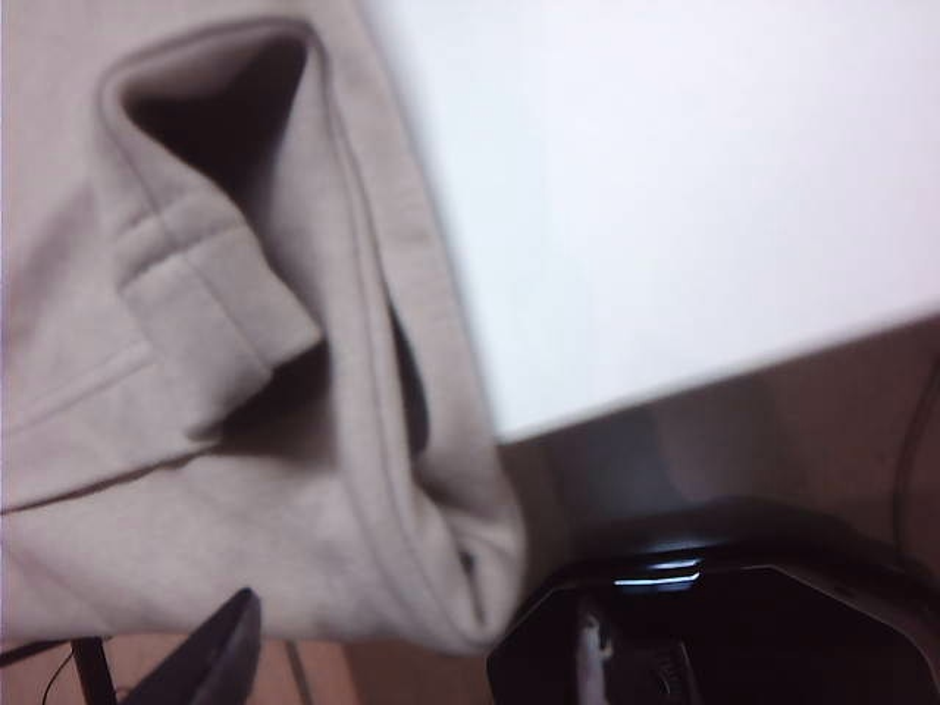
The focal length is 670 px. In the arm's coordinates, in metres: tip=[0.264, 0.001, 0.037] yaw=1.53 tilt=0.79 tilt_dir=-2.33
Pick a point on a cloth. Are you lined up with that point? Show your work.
Cloth: pixel (243, 400)
Where the gripper would land if it went straight down: (416, 610)
Error right in the image ≈ -0.015 m
Error up in the image ≈ 0.030 m
Image right, in the arm's axes = (cos(yaw), sin(yaw)) = (cos(1.53), sin(1.53)) = (0.041, 0.999)
Image up, in the arm's axes = (-sin(yaw), cos(yaw)) = (-0.999, 0.041)
Move = error right × image right + error up × image up = -0.015 × (0.041, 0.999) + 0.030 × (-0.999, 0.041) = (-0.031, -0.014) m
Goal = tip + move = (0.264, 0.001) + (-0.031, -0.014) = (0.233, -0.013) m
Length of the move = √((-0.031)² + (-0.014)²) = 0.034 m
Lined up (within 0.02 m)? 0.034 ≥ 0.02, so no
